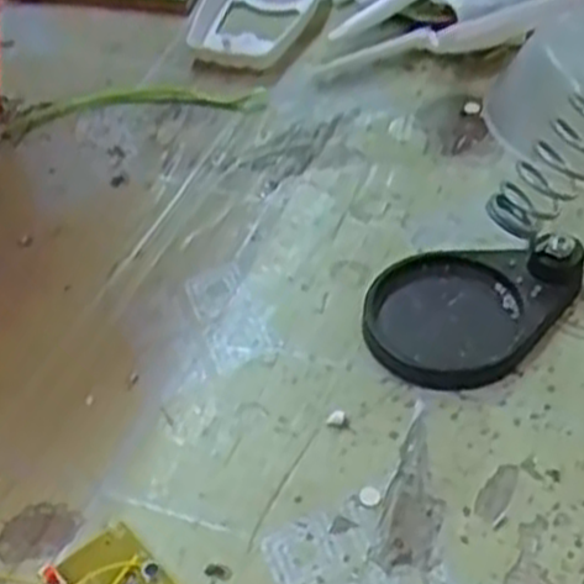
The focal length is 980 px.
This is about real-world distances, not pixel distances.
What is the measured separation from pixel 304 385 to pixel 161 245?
0.347 feet

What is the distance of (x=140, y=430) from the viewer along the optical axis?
14.58 inches

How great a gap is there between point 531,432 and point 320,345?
0.299ft

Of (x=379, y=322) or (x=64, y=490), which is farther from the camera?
(x=379, y=322)

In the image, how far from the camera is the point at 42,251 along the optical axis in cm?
44.5

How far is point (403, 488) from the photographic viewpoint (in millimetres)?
346

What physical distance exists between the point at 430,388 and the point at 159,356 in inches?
4.30

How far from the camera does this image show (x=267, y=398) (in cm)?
37.8

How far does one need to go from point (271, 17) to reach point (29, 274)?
232 mm

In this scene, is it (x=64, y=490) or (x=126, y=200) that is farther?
(x=126, y=200)

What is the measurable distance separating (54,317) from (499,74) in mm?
266

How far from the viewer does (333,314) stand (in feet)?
1.330

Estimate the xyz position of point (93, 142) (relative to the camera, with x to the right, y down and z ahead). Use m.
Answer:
(-0.099, -0.074, 0.499)

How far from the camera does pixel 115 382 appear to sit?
0.388 meters

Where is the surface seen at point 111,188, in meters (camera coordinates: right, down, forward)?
(-0.086, -0.049, 0.473)

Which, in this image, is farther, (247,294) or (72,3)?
(72,3)

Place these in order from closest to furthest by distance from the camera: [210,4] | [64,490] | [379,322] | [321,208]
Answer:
[64,490] < [379,322] < [321,208] < [210,4]

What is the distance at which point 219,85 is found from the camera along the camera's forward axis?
52.2 cm

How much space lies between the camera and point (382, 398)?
1.233 ft

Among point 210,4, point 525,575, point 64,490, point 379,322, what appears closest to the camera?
point 525,575

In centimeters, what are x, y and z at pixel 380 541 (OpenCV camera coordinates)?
(3.1, 8.6, 33.3)

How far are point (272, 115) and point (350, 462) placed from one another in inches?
8.51

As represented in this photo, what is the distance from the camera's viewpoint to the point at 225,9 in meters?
0.574
